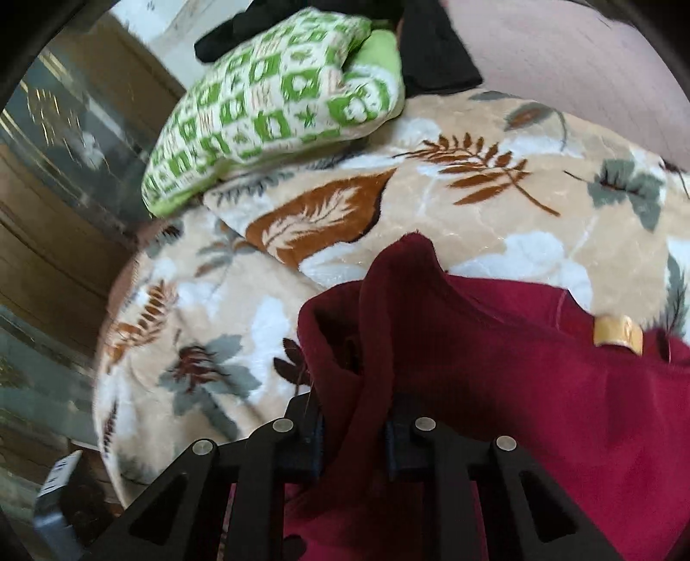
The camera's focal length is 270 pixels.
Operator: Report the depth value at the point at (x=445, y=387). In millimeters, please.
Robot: ~124 mm.
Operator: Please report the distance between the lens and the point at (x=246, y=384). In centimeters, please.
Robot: ~20.1 cm.
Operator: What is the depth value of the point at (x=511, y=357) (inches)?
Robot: ~4.7 in.
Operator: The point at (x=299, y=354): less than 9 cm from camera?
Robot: No.
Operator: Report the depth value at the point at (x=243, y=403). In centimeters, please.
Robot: ~18.8 cm.
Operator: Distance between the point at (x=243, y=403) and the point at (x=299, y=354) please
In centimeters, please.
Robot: ~6.1 cm.
